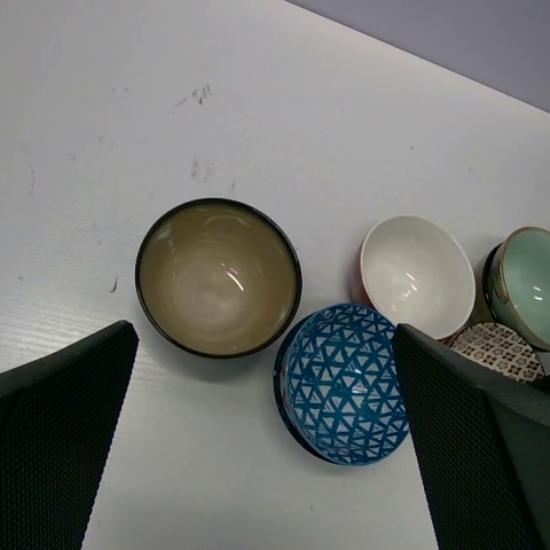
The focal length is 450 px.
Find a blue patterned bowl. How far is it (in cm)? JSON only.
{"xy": [346, 380], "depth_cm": 38.2}
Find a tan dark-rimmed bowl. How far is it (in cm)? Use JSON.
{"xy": [219, 277], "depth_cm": 37.8}
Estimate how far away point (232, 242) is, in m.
0.370
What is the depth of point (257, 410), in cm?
37.2
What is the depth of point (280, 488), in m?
0.359
